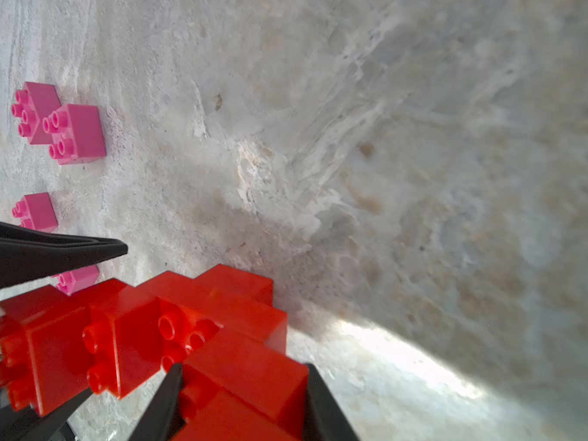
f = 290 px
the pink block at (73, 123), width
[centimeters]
3.4 cm
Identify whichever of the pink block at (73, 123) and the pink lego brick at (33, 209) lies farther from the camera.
the pink lego brick
